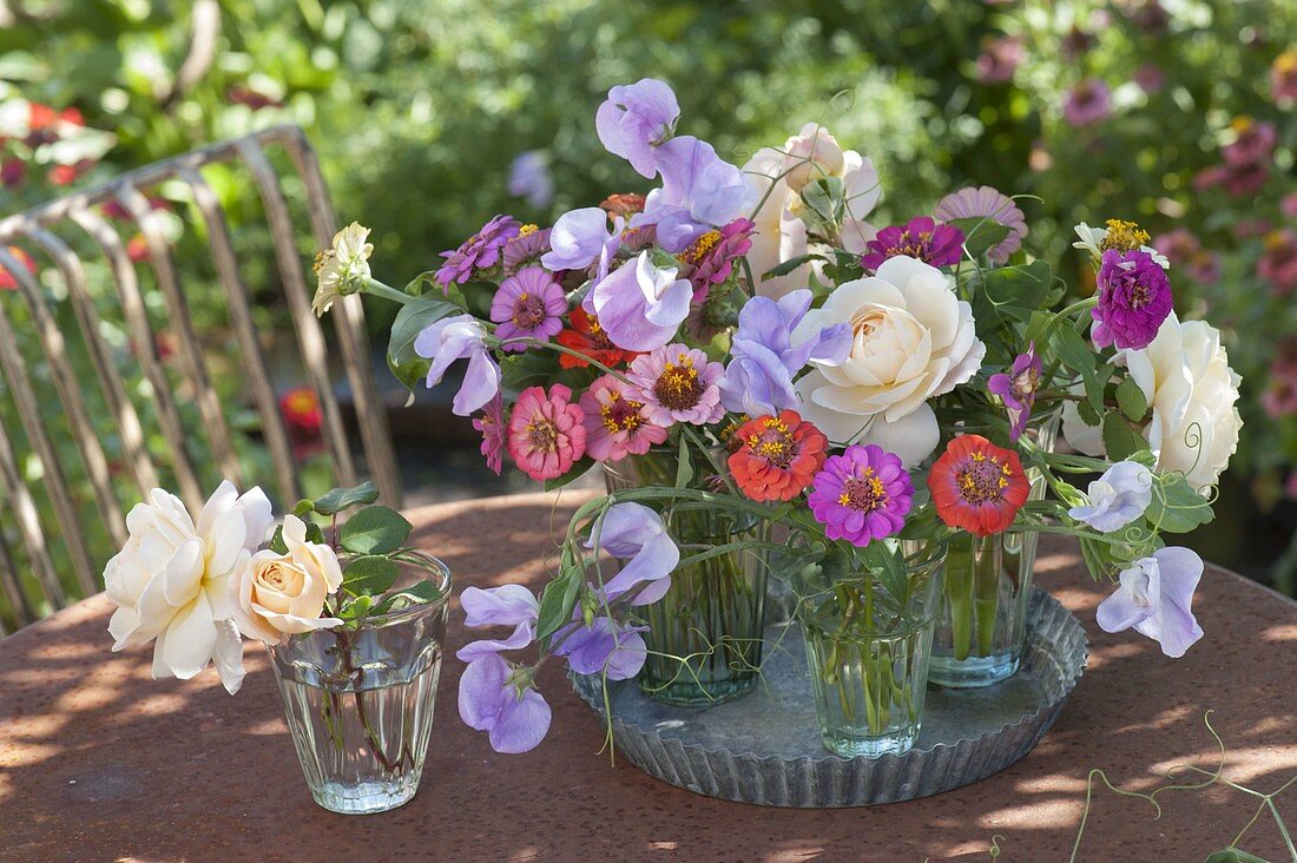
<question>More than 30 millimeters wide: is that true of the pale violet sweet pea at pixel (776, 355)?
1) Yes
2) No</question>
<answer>1</answer>
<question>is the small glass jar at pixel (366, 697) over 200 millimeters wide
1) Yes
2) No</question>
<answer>2</answer>
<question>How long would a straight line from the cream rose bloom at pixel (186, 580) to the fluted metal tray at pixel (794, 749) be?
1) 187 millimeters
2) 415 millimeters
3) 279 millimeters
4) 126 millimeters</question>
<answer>3</answer>
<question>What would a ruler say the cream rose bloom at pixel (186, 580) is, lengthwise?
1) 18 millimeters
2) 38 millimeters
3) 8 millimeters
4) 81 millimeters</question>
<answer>4</answer>
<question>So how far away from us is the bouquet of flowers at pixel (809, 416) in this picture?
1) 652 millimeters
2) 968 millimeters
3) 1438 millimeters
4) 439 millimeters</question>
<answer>2</answer>
